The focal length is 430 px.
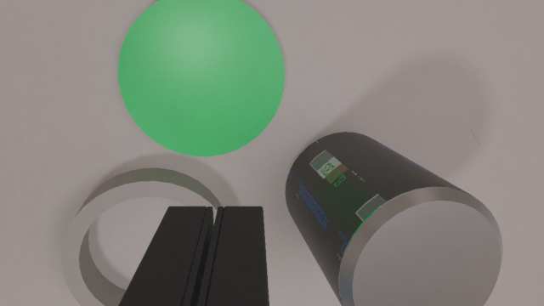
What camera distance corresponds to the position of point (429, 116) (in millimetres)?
280

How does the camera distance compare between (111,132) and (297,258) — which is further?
(297,258)

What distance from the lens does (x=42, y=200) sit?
248mm

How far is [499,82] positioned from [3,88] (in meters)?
0.30

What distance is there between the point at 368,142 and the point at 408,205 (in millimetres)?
80

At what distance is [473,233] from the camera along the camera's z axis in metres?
0.17

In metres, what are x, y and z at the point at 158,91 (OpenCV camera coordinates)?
(-0.063, -0.034, 0.240)

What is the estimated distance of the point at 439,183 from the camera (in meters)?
0.18

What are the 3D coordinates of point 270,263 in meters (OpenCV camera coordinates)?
(-0.001, 0.074, 0.287)

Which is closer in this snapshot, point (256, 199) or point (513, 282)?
point (256, 199)

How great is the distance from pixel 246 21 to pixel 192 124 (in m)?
0.07

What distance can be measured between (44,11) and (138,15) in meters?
0.05

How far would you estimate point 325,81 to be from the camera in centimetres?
26.1

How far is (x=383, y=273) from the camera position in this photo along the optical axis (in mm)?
172

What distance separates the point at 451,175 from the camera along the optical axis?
29.5 cm

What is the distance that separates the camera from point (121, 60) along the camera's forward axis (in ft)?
0.76

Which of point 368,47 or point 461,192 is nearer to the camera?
point 461,192

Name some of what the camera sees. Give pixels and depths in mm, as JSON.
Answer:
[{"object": "coaster", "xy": [201, 75], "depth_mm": 242}, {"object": "can", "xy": [391, 227], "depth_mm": 167}]
